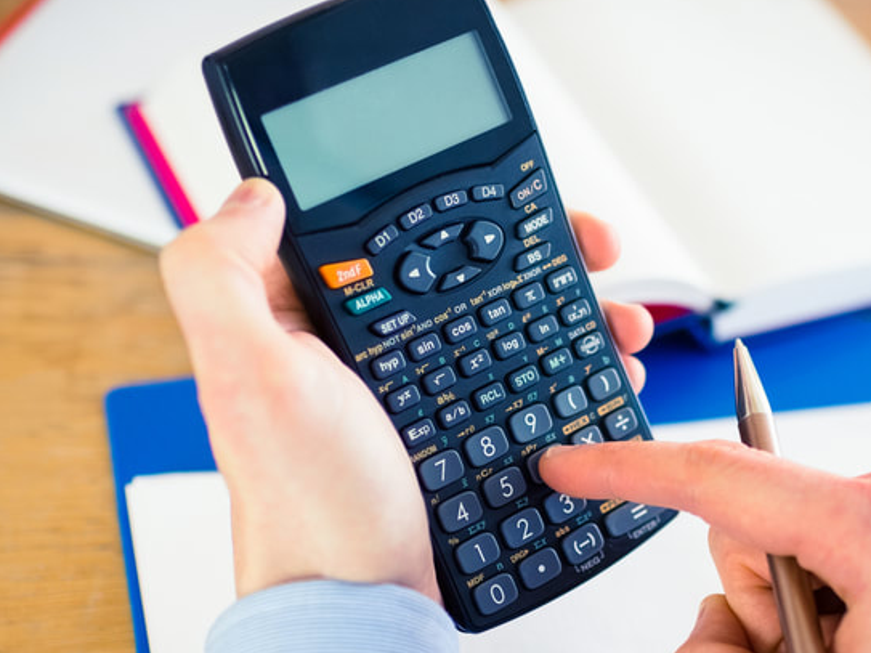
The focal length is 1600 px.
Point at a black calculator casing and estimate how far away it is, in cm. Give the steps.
Pixel: (454, 299)
Opposite edges: (332, 2), (565, 589)
Span in pixels = sqrt((565 - 332)^2 + (589 - 2)^2) = 632 px
Actual span: about 16.8 cm
Distance = focal length * actual span / span in pixels = 1600 * 16.8 / 632 = 42.5 cm
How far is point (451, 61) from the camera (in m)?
0.430
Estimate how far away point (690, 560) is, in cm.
45.0
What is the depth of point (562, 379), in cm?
43.7
